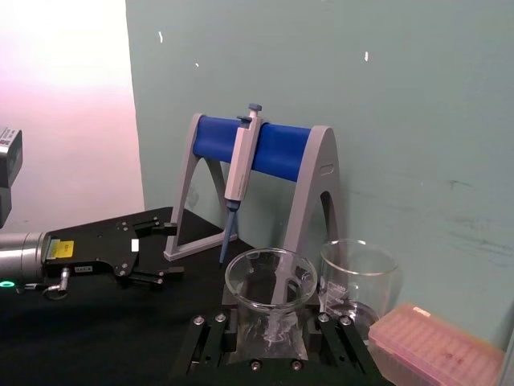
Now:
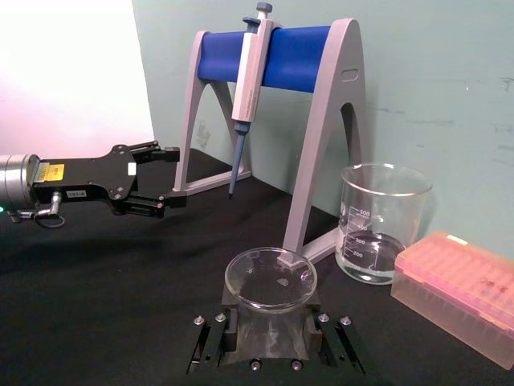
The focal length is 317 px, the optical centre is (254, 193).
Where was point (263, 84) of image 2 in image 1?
[252, 168]
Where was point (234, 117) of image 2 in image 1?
[226, 195]
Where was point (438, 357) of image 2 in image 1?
out of view
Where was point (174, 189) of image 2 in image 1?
[166, 253]
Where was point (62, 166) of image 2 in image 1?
[71, 242]
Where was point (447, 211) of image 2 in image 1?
[413, 284]
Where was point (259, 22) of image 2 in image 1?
[250, 119]
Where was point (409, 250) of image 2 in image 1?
[381, 322]
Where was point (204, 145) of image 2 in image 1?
[193, 206]
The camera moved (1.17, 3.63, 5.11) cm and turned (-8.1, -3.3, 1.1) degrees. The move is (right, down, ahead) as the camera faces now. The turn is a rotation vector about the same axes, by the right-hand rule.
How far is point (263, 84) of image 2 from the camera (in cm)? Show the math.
In image 1: (252, 168)
Lens distortion: small
Without the rotation = (252, 168) rotated by (8.1, 3.3, -1.1) degrees = (270, 122)
Shift in y = 122 − 84 = 38 px
Pixels from centre = 122 − 193 = -71 px
Depth = (focal length × move down − pixels from centre × move ahead) / shift = (317 × 3.63 − (-71) × 5.11) / 38 = (1150.71 − (-362.81)) / 38 = 1513.52 / 38 = 39.8 cm
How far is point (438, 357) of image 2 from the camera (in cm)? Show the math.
In image 1: out of view, so can't triangulate
Estimated depth ≈ 27.4 cm
